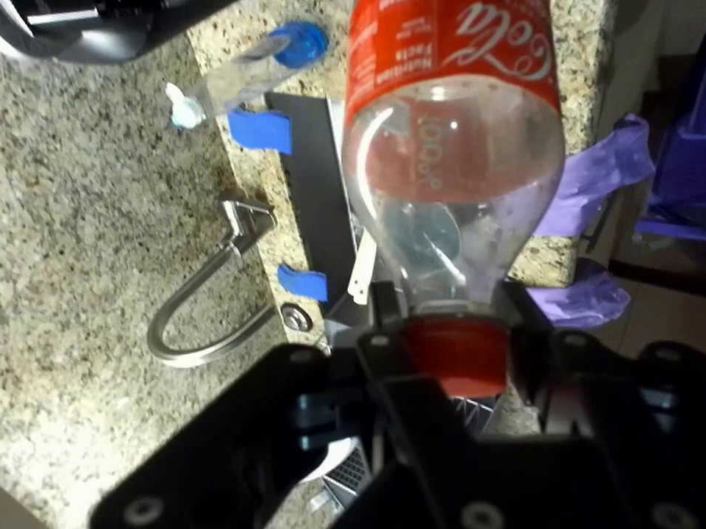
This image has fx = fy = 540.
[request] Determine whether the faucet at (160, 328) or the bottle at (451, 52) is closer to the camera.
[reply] The bottle.
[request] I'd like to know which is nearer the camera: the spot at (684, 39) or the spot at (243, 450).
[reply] The spot at (243, 450).
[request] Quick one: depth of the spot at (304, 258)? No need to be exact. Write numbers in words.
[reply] Forty-one inches.
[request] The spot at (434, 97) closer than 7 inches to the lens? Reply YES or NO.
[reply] YES.
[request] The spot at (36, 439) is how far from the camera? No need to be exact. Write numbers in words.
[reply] Thirty-one inches.
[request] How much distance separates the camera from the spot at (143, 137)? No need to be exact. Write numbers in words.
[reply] Thirty-two inches.
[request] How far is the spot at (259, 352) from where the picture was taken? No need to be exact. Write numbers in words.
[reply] Forty-seven inches.
